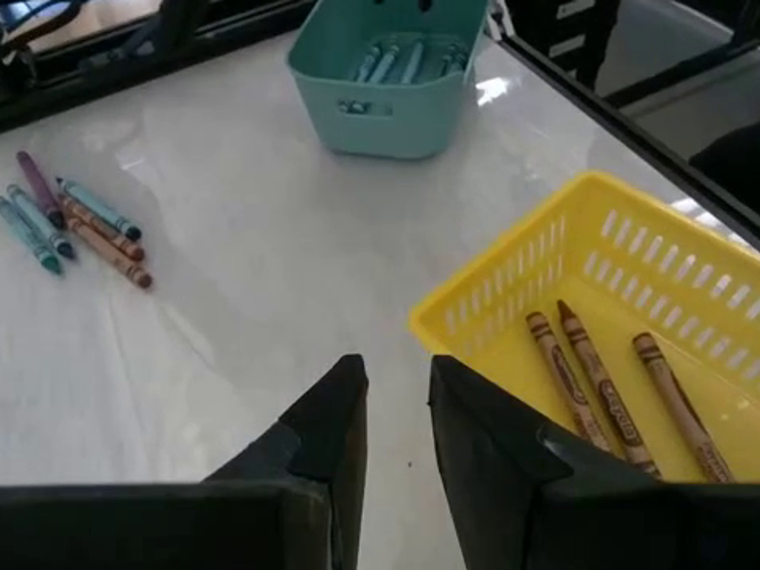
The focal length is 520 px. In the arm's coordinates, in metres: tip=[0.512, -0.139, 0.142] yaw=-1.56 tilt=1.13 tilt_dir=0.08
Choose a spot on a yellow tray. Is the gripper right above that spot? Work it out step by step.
Yellow tray: pixel (535, 273)
Spot straight below the gripper: (420, 562)
Error right in the picture ≈ 0.063 m
Error up in the picture ≈ 0.107 m
Picture right, in the arm's axes = (cos(yaw), sin(yaw)) = (cos(-1.56), sin(-1.56)) = (0.011, -1.000)
Picture up, in the arm's axes = (-sin(yaw), cos(yaw)) = (1.000, 0.011)
Move = error right × picture right + error up × picture up = 0.063 × (0.011, -1.000) + 0.107 × (1.000, 0.011) = (0.108, -0.062) m
New position = tip + move = (0.512, -0.139) + (0.108, -0.062) = (0.620, -0.201) m
Distance to move = √(0.108² + (-0.062)²) = 0.125 m
Lined up (within 0.02 m)? 0.125 ≥ 0.02, so no
